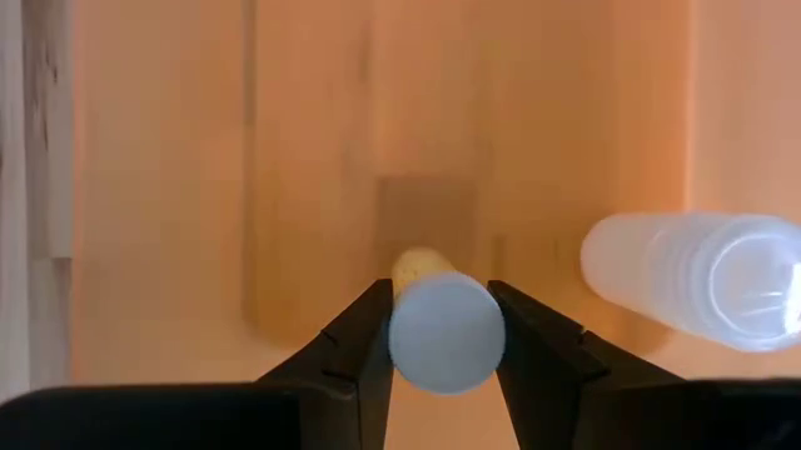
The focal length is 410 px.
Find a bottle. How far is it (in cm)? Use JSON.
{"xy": [698, 269], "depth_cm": 9.3}
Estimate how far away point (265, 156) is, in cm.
15.3
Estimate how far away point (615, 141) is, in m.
0.152
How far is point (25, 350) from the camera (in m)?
0.154
